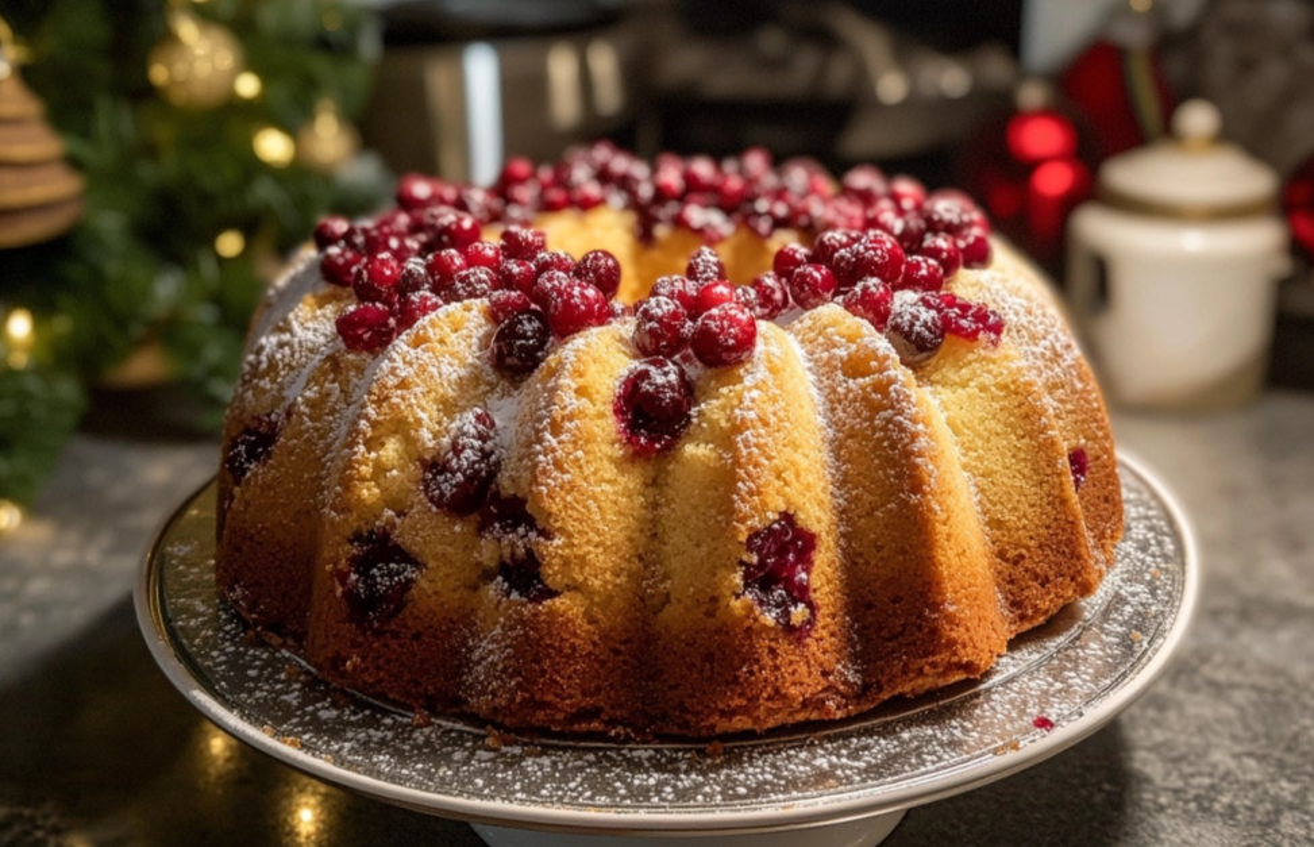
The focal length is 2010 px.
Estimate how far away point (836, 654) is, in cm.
56.7
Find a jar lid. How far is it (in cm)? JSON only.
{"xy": [1190, 173], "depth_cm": 94.3}
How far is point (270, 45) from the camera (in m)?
0.93
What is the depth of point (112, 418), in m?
1.00
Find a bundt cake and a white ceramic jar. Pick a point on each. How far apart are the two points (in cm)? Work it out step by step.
Bundt cake: at (663, 447), depth ≈ 56.7 cm
White ceramic jar: at (1180, 268), depth ≈ 94.9 cm
Difference across the image ≈ 25.8 cm
Depth difference = 94.9 - 56.7 = 38.2 cm
Distance = sqrt(difference across the image^2 + depth difference^2) = sqrt(25.8^2 + 38.2^2) = 46.1 cm
